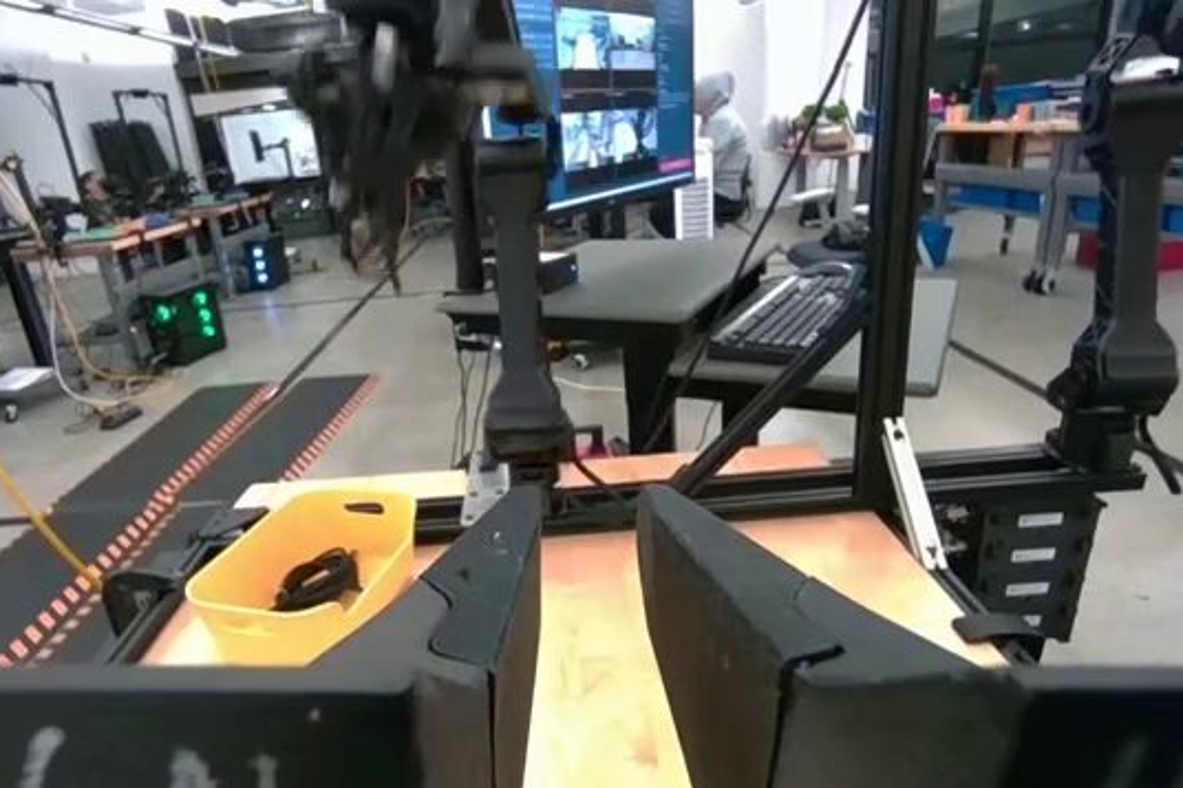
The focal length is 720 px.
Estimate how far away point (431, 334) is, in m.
4.50
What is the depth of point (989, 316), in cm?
391.0
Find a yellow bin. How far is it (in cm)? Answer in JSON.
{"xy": [352, 519], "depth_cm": 73.5}
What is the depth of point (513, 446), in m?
0.74
